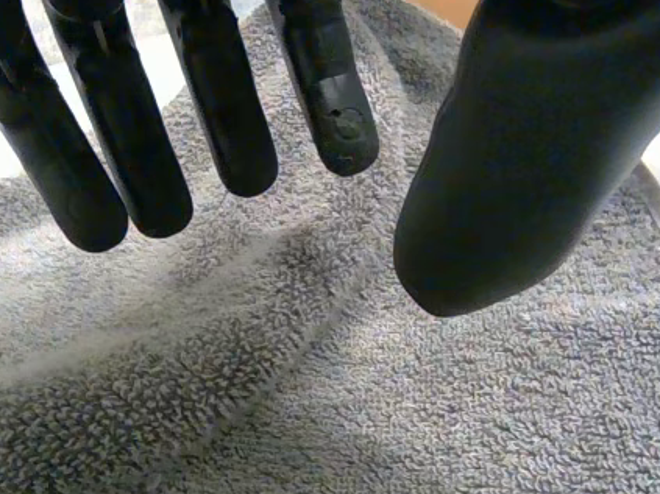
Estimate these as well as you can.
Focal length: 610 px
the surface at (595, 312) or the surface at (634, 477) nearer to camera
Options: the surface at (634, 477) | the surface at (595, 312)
the surface at (634, 477)
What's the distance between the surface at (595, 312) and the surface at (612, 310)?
5 millimetres
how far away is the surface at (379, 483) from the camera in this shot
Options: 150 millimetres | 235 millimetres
150 millimetres
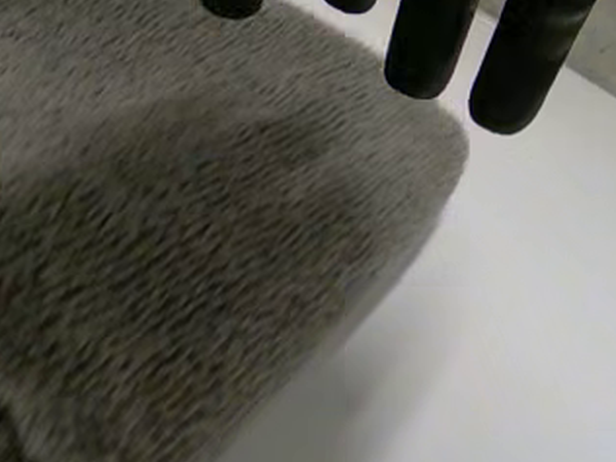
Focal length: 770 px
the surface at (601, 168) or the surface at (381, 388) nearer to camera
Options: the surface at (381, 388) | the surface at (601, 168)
the surface at (381, 388)
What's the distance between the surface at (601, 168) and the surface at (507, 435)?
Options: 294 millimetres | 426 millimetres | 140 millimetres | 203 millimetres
294 millimetres
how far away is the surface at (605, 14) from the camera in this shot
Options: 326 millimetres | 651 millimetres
651 millimetres
